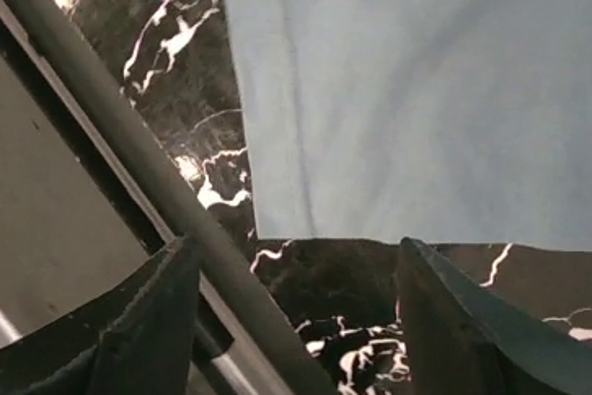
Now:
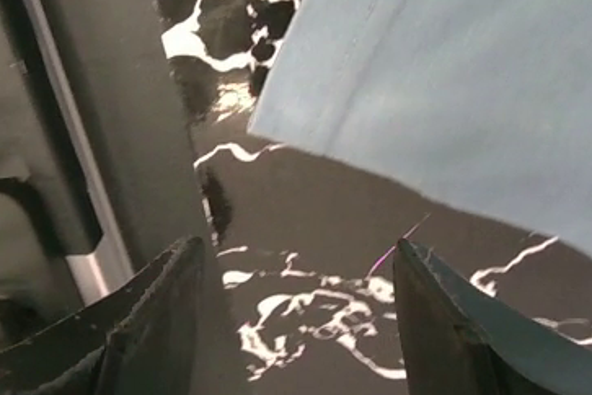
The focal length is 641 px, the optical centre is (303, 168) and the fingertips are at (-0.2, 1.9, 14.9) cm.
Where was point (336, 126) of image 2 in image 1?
[308, 215]
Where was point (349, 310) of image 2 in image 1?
[402, 351]
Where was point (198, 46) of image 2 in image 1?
[216, 196]
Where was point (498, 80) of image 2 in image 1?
[382, 147]
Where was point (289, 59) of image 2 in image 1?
[259, 183]
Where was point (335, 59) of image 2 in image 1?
[283, 173]
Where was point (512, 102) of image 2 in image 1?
[401, 156]
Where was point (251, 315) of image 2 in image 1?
[340, 374]
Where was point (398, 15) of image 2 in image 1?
[301, 134]
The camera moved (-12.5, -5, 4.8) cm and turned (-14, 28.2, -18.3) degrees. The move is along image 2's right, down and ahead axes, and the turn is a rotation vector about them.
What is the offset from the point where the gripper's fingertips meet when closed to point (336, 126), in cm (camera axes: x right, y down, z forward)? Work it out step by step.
In image 1: (308, 215)
Lens distortion: small
Corrected for the turn = (308, 215) rotated by (14, -28.2, 18.3) degrees = (-23, -5)
Disparity in x = -23 − 336 = -359 px
Pixels from centre = -23 − 303 = -326 px
Depth = (focal length × move right − pixels from centre × move ahead) ÷ disparity = (641 × (-12.5) − (-326) × 4.8) ÷ (-359) = (-8012.5 − (-1564.8)) ÷ (-359) = -6447.7 ÷ (-359) = 18.0 cm
Right of the camera = (x − centre x) × depth ÷ focal length = (336 − 303) × 18.0 ÷ 641 = 0.9 cm
Down from the camera = (y − centre y) × depth ÷ focal length = (126 − 168) × 18.0 ÷ 641 = -1.2 cm
Offset = (right, down, depth) − fingertips = (0.9, -1.2, 18.0) − (-0.2, 1.9, 14.9) = (1.1, -3.1, 3.1) cm
Would the fingertips close on that exact spot? no
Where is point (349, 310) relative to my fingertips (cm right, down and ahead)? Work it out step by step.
In image 1: (402, 351)
Lens distortion: small
Corrected for the turn = (402, 351) rotated by (14, -28.2, 18.3) degrees = (43, 165)
Disparity in x = 43 − 349 = -306 px
Pixels from centre = 43 − 303 = -260 px
Depth = (focal length × move right − pixels from centre × move ahead) ÷ disparity = (641 × (-12.5) − (-260) × 4.8) ÷ (-306) = (-8012.5 − (-1248)) ÷ (-306) = -6764.5 ÷ (-306) = 22.1 cm
Right of the camera = (x − centre x) × depth ÷ focal length = (349 − 303) × 22.1 ÷ 641 = 1.6 cm
Down from the camera = (y − centre y) × depth ÷ focal length = (310 − 168) × 22.1 ÷ 641 = 4.9 cm
Offset = (right, down, depth) − fingertips = (1.6, 4.9, 22.1) − (-0.2, 1.9, 14.9) = (1.8, 3.0, 7.2) cm
Would the fingertips close on that exact spot? no
